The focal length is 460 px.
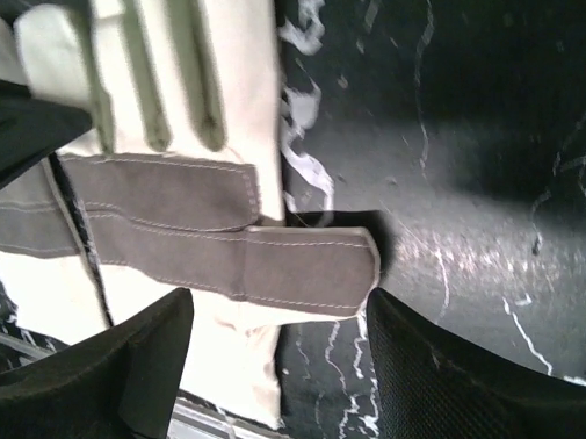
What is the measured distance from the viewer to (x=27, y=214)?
31.4 cm

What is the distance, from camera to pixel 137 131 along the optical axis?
234 mm

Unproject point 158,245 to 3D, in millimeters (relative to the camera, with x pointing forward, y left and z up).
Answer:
(258, 77, -15)

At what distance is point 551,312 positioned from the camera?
0.573 feet

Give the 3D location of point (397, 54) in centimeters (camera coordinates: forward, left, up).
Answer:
(17.1, -3.9, 6.1)

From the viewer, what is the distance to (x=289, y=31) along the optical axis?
18.9cm

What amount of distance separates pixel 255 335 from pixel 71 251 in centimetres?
15.6

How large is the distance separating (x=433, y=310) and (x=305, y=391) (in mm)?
100

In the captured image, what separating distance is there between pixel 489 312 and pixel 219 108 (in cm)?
14.7

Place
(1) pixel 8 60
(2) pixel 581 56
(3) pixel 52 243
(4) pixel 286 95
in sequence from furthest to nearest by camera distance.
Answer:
(3) pixel 52 243 → (1) pixel 8 60 → (4) pixel 286 95 → (2) pixel 581 56

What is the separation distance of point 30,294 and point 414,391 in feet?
1.190

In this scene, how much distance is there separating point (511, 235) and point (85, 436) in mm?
158

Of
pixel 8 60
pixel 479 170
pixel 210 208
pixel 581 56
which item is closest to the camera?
pixel 581 56

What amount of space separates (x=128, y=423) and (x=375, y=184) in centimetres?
13.8

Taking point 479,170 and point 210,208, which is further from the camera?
point 210,208

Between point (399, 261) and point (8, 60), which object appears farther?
point (8, 60)

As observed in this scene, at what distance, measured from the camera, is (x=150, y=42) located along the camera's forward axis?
0.208 m

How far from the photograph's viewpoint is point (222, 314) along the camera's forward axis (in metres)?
0.251

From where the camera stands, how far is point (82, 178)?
0.888 ft

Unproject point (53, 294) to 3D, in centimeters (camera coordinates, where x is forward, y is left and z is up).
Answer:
(34.4, 18.4, -5.8)

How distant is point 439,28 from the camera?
0.161m

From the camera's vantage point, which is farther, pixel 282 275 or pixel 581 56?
pixel 282 275

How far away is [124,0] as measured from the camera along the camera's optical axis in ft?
0.688
